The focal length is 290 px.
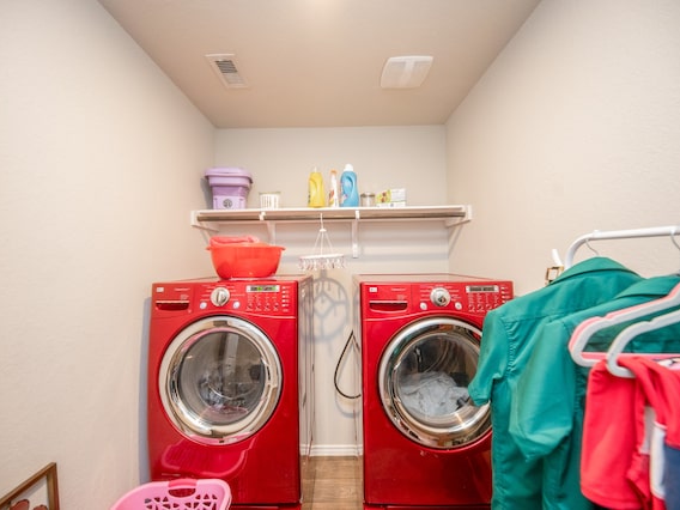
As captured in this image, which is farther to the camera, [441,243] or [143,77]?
[441,243]

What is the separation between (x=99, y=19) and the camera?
1.26m

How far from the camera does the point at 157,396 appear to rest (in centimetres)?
139

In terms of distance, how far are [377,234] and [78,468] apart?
2107mm

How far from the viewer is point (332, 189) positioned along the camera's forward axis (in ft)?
6.94

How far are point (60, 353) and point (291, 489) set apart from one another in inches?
45.2

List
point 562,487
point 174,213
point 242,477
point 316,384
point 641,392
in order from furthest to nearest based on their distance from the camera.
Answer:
point 316,384 → point 174,213 → point 242,477 → point 562,487 → point 641,392

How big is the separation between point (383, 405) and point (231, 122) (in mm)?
2259

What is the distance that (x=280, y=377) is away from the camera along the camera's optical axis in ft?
4.60

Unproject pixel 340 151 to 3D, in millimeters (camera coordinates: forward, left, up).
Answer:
(2428, -2, 854)

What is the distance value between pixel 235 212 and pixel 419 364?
4.87 ft

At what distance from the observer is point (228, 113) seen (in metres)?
2.17

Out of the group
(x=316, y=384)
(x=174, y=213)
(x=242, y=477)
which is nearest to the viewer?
(x=242, y=477)

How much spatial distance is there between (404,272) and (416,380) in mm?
1005

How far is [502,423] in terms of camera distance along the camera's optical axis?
90 centimetres

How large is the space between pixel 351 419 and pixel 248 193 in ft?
6.55

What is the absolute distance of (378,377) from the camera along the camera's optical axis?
140 cm

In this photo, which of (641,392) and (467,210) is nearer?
(641,392)

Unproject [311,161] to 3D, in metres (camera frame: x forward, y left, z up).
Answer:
(2.42, 0.23, 0.77)

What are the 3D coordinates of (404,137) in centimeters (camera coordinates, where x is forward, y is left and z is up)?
(245, -53, 98)

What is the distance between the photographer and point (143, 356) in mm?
1483

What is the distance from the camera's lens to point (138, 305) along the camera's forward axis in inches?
57.7
